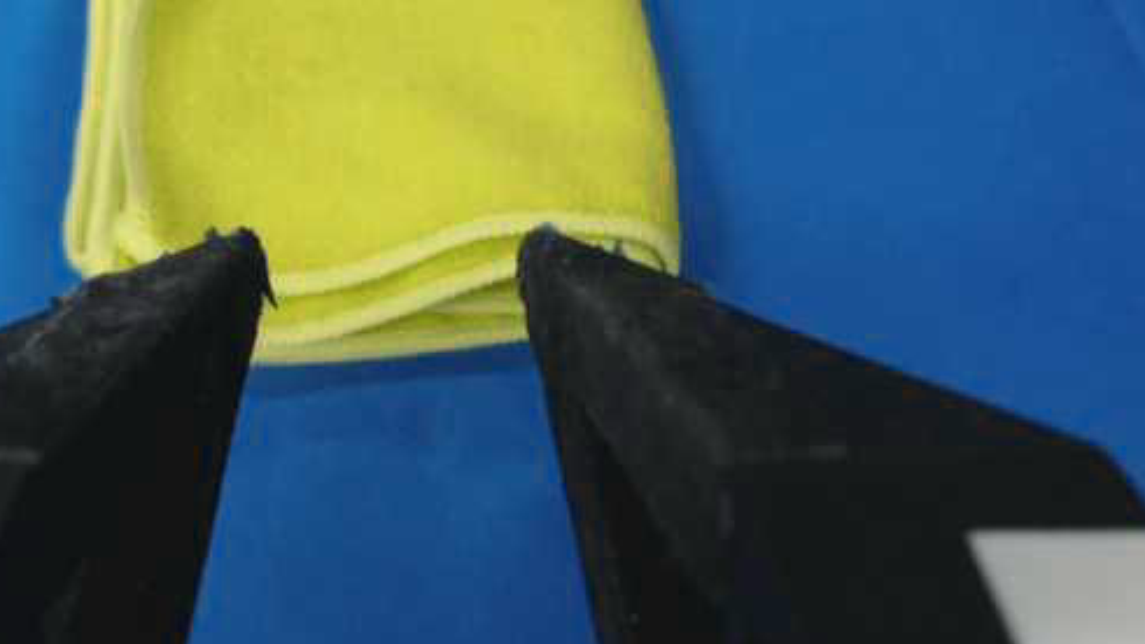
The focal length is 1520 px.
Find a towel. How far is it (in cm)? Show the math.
Pixel: (383, 78)
Endpoints: (77, 132), (664, 92)
Size in the image = sqrt((664 - 77)^2 + (132 - 92)^2) = 588 px
True size: about 15.0 cm
Depth = focal length * true size / size in the image = 1520 * 15.0 / 588 = 38.8 cm
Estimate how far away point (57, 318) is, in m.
0.116
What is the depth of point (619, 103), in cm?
37.3
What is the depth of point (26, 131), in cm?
40.8
